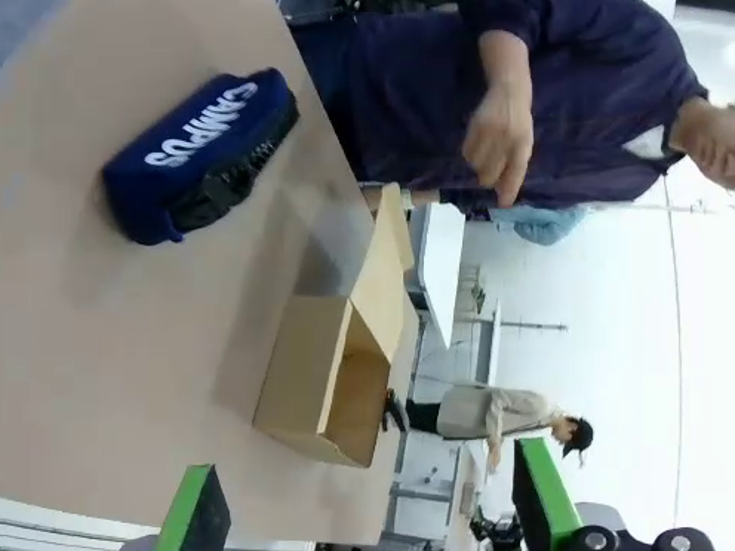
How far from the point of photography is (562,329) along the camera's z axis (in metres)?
4.354

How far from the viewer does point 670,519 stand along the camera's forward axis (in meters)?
3.415

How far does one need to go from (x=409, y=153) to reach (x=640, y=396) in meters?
3.847

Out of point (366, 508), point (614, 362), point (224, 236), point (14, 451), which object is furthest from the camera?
point (614, 362)

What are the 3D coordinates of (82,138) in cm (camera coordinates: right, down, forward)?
(-21.2, -10.6, 35.7)

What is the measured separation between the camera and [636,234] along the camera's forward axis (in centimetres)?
449.5

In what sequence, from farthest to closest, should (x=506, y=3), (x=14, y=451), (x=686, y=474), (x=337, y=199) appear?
(x=686, y=474)
(x=337, y=199)
(x=506, y=3)
(x=14, y=451)

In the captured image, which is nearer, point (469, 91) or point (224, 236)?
point (224, 236)

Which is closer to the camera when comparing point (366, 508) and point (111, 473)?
point (111, 473)

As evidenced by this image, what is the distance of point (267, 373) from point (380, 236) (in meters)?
0.248

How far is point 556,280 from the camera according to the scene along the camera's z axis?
4.566 metres

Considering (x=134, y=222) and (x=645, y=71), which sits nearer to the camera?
(x=134, y=222)

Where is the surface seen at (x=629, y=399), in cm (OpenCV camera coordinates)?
(212.9, 97.5, 394.3)

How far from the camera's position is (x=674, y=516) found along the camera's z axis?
3413 mm

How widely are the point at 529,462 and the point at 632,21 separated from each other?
86.3 centimetres

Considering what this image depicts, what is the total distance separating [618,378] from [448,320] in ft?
9.627

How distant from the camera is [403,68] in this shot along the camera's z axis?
87.4cm

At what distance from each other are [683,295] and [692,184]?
3.749ft

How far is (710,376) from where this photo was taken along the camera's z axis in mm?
3754

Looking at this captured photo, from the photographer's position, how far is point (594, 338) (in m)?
4.232

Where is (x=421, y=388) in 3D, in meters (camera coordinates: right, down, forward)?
(0.447, 0.929, 4.351)

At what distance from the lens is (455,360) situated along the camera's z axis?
14.252 ft

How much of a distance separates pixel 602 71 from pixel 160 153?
708 millimetres
